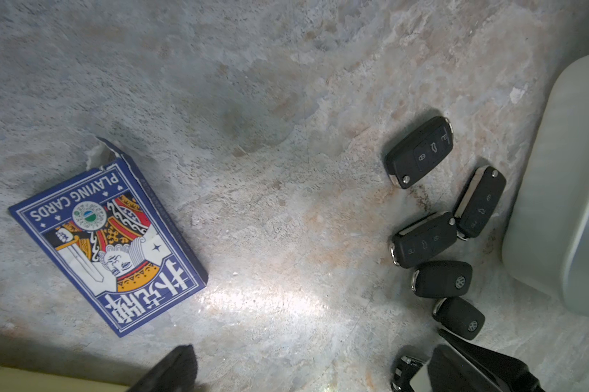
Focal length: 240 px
How far should the hand move laterally to line up with the white storage box seen at (x=581, y=186)? No need to be exact. 23 cm to the right
How far should the hand move laterally to line up with the blue playing-card box seen at (x=107, y=246)? No need to be exact. 12 cm to the left
Given the wrist camera frame, should the end effector be moved up or down to point directly at the blue playing-card box seen at (x=107, y=246)? up
Would the gripper still be short of the white storage box seen at (x=581, y=186) after advancing 6 cm in the direction it points? Reply YES or NO. YES
Which vertical adjustment, up or down in the camera picture, aims the jaws straight at the white storage box seen at (x=581, y=186)? up
